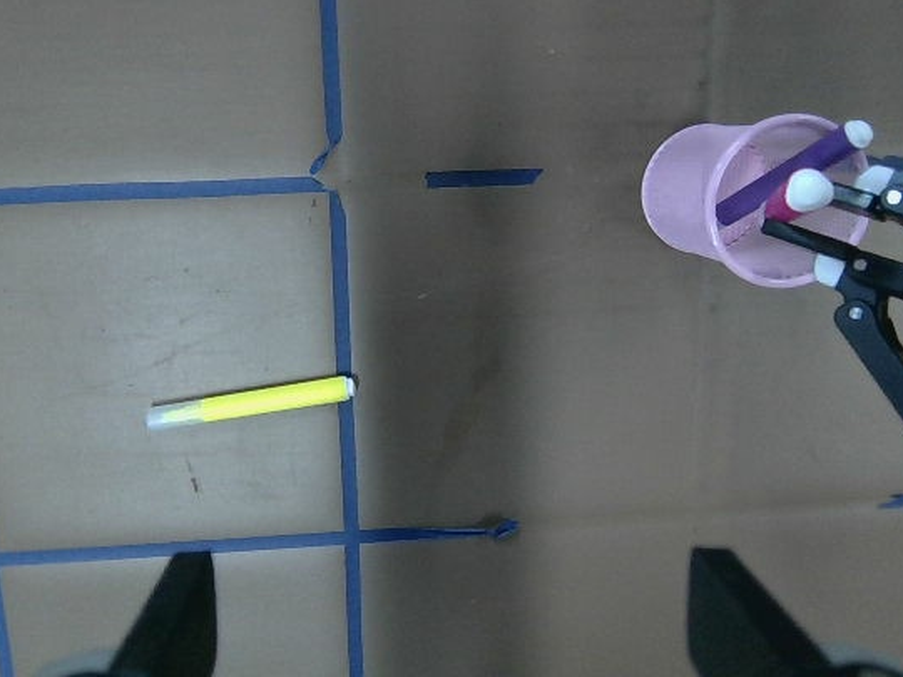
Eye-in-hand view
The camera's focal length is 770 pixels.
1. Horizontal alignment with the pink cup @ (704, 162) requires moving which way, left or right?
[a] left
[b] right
b
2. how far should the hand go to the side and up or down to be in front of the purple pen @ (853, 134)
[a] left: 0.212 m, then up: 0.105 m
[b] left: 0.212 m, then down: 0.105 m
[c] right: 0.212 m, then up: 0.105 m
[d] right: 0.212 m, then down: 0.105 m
c
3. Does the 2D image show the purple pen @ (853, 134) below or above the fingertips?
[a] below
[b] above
b
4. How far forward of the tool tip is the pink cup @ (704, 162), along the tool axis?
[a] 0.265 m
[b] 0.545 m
a
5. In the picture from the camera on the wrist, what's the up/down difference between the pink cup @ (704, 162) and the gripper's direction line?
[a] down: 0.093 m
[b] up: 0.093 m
b
